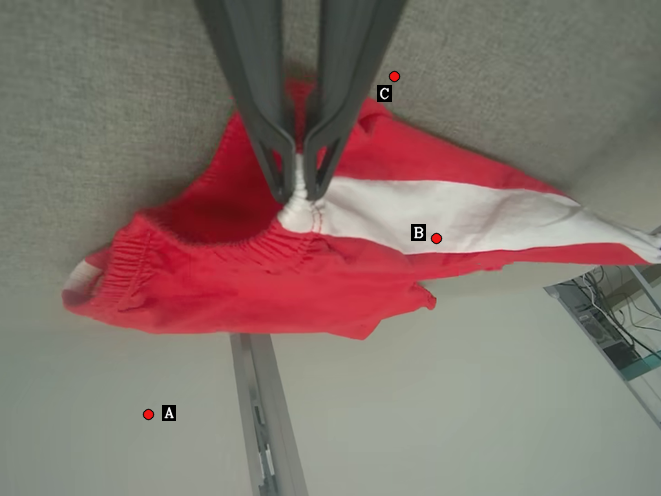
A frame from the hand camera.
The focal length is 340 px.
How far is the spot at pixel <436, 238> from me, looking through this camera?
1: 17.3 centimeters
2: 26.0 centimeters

1: 17.3 centimeters

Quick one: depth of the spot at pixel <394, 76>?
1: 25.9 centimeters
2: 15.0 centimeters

2: 15.0 centimeters

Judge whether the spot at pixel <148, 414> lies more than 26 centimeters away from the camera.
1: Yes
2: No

1: Yes

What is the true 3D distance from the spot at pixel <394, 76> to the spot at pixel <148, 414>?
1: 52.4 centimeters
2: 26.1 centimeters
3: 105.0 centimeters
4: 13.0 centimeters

1: 52.4 centimeters

